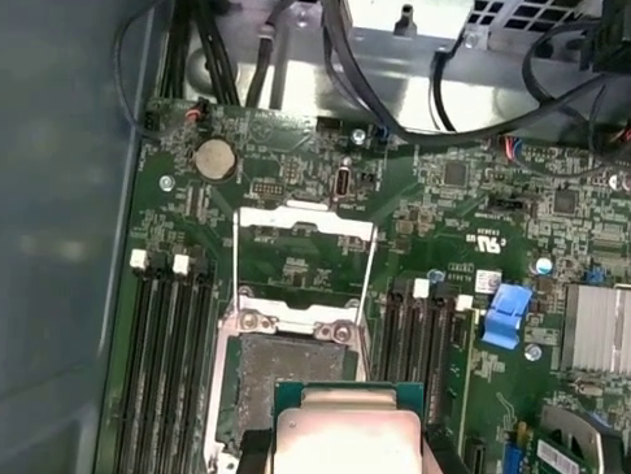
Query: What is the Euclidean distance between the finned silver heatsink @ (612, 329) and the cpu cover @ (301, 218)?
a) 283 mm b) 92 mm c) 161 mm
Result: c) 161 mm
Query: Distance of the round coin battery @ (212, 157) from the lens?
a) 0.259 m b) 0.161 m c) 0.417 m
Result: a) 0.259 m
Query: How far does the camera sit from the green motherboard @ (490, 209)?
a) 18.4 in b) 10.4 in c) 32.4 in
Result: b) 10.4 in
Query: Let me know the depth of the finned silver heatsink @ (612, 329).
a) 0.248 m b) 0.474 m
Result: a) 0.248 m
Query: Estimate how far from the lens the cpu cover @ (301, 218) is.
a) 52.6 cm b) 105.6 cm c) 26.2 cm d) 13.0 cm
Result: c) 26.2 cm
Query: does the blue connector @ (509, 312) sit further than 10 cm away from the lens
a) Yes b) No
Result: a) Yes
